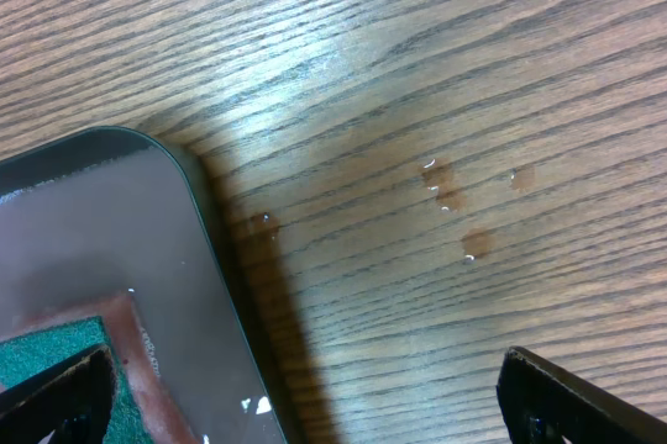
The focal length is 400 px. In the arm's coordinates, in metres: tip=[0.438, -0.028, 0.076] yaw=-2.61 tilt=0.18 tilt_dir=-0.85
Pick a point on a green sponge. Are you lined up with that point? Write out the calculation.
Green sponge: pixel (25, 355)
Going straight down, the gripper lands at: (312, 254)
Offset right in the picture ≈ -0.118 m
Offset up in the picture ≈ -0.039 m
Picture right, in the arm's axes = (cos(yaw), sin(yaw)) = (cos(-2.61), sin(-2.61)) = (-0.862, -0.507)
Picture up, in the arm's axes = (-sin(yaw), cos(yaw)) = (0.507, -0.862)
Move = offset right * picture right + offset up * picture up = -0.118 * (-0.862, -0.507) + (-0.039) * (0.507, -0.862) = (0.082, 0.093) m
Goal = tip + move = (0.438, -0.028) + (0.082, 0.093) = (0.520, 0.065) m
Length of the move = sqrt(0.082^2 + 0.093^2) = 0.124 m
Lined up (within 0.02 m)? 0.124 >= 0.02, so no
